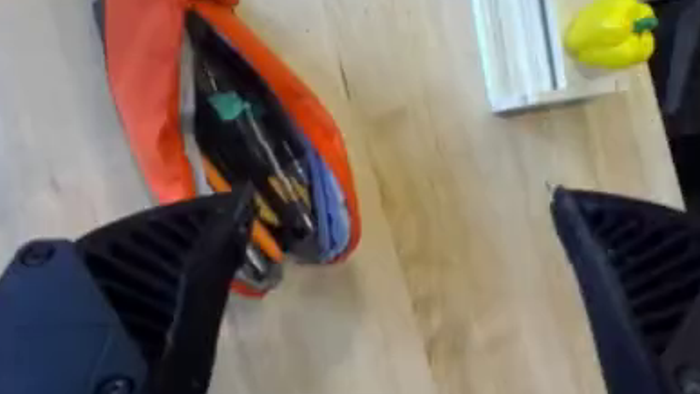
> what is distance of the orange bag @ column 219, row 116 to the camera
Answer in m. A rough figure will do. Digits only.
0.43
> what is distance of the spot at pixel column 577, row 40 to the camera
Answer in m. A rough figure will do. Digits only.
0.51
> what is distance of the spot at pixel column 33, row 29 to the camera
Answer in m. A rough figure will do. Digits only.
0.43
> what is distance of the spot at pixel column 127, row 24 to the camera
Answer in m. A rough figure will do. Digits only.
0.41
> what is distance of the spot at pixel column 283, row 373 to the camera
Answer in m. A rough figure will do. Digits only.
0.49
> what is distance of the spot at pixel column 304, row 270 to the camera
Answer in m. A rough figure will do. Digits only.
0.49
